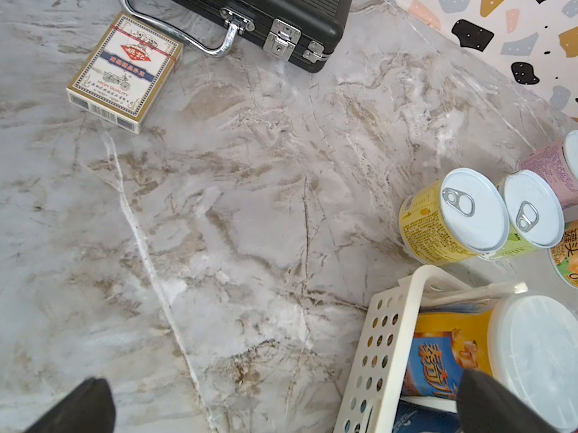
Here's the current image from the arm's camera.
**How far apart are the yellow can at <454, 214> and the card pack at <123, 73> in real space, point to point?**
30.2 centimeters.

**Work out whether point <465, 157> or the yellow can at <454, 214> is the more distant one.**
Point <465, 157>.

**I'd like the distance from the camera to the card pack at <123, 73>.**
29.0 centimeters.

